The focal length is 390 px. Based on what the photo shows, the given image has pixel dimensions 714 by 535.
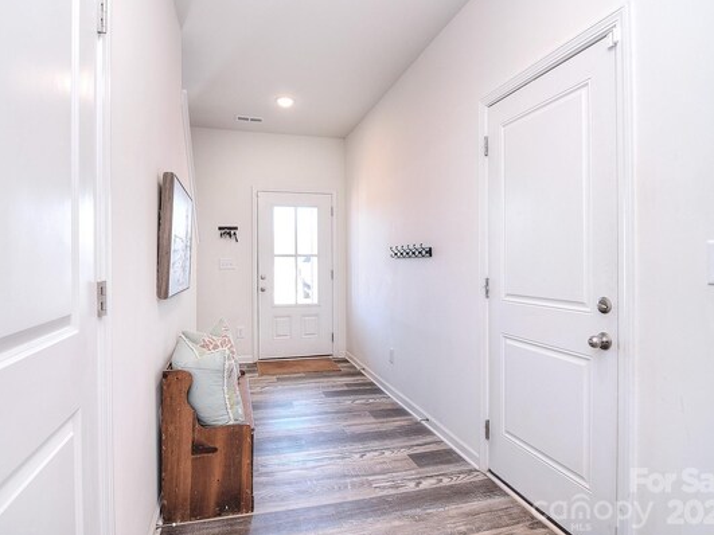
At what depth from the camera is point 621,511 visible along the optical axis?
1.49 meters

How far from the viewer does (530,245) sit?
190cm

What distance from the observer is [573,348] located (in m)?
1.68

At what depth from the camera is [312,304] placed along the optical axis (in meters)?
4.79

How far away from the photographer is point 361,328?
4.33 metres

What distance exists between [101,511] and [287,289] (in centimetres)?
370

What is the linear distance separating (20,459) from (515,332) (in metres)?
1.93

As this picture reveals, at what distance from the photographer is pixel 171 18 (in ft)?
7.01

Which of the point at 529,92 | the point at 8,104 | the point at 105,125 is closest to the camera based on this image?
the point at 8,104

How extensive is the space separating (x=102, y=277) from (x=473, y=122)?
6.70ft

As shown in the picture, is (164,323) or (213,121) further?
(213,121)

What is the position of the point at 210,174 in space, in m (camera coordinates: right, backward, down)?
(-1.69, -4.35, -1.08)

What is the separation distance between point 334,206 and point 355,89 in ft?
5.29

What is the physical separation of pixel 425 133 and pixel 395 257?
104 cm

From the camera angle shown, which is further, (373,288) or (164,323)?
(373,288)

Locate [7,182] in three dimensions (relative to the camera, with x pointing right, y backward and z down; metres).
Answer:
(-0.56, -0.59, -0.14)

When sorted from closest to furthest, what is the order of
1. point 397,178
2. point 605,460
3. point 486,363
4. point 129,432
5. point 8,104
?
point 8,104
point 129,432
point 605,460
point 486,363
point 397,178

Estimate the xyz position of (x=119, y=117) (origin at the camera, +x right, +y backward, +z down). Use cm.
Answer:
(-75, -117, -47)

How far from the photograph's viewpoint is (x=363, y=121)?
416cm

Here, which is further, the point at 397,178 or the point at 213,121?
the point at 213,121

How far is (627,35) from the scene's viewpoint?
141cm

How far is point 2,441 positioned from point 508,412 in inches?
80.8

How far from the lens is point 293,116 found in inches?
159
